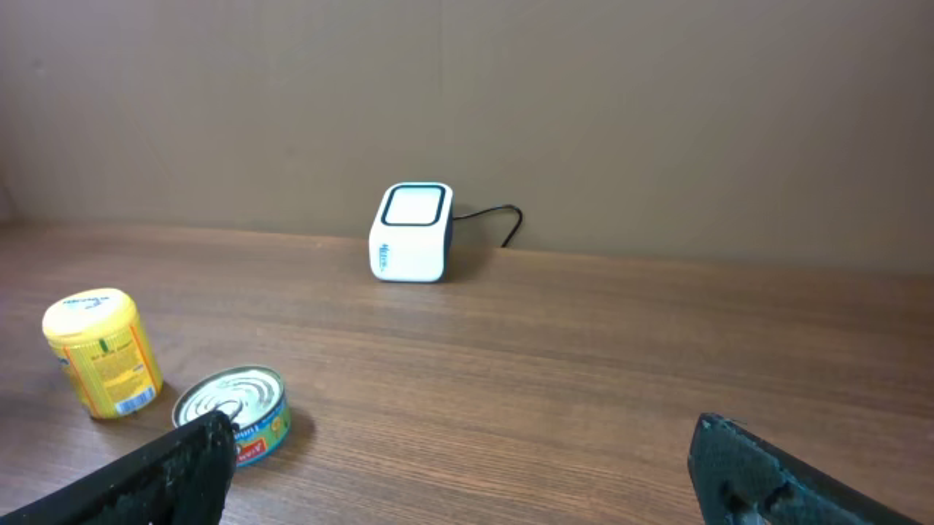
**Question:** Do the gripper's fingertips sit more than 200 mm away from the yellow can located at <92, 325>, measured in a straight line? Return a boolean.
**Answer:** True

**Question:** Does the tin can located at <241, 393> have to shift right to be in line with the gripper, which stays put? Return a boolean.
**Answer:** True

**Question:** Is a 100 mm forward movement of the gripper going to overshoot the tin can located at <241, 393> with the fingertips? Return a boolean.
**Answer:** False

